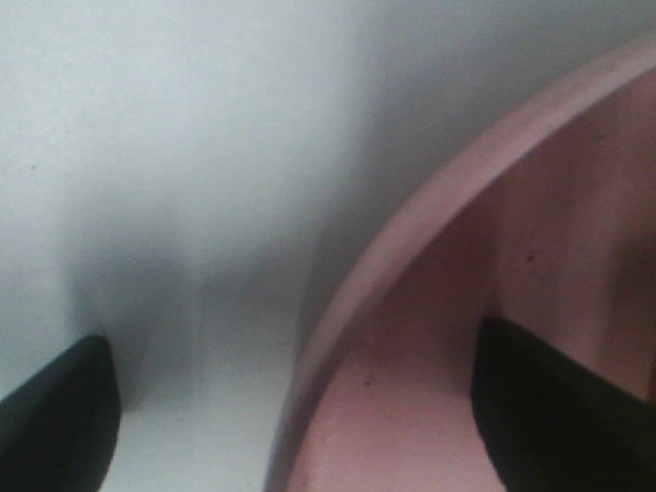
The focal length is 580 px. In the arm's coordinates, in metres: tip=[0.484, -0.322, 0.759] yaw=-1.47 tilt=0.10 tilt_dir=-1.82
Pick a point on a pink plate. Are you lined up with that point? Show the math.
Pink plate: pixel (423, 218)
Going straight down, the gripper lands at: (285, 369)
Gap right in the picture ≈ 0.025 m
Gap up in the picture ≈ 0.034 m
Picture right, in the arm's axes = (cos(yaw), sin(yaw)) = (cos(-1.47), sin(-1.47)) = (0.101, -0.995)
Picture up, in the arm's axes = (-sin(yaw), cos(yaw)) = (0.995, 0.101)
Move = gap right × picture right + gap up × picture up = 0.025 × (0.101, -0.995) + 0.034 × (0.995, 0.101) = (0.036, -0.021) m
Target = tip + move = (0.484, -0.322) + (0.036, -0.021) = (0.520, -0.343) m
Length of the move = √(0.036² + (-0.021)²) = 0.042 m
Lined up (within 0.02 m)? 0.042 ≥ 0.02, so no
